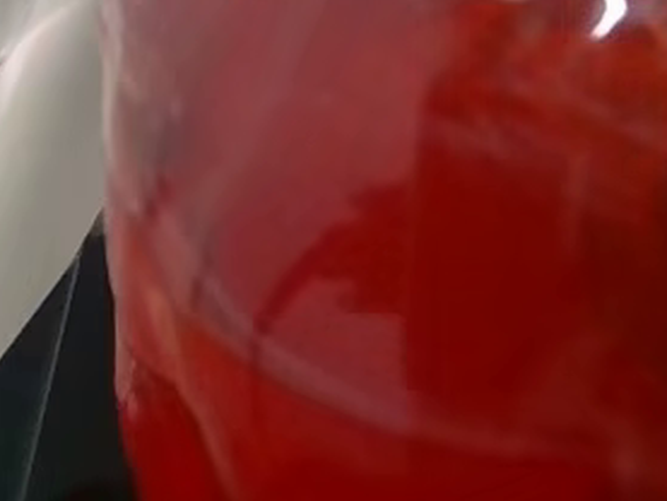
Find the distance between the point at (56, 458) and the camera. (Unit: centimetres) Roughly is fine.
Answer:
The point at (56, 458) lies at roughly 6 cm from the camera.
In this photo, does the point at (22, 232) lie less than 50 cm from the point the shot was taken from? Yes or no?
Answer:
yes
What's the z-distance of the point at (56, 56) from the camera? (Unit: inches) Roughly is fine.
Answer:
The point at (56, 56) has a depth from the camera of 11 in.
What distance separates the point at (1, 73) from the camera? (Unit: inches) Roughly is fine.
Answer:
Along the camera's viewing axis, the point at (1, 73) is 10 in out.
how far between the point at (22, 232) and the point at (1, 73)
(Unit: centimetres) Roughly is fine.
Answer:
The actual distance between the point at (22, 232) and the point at (1, 73) is close to 6 cm.
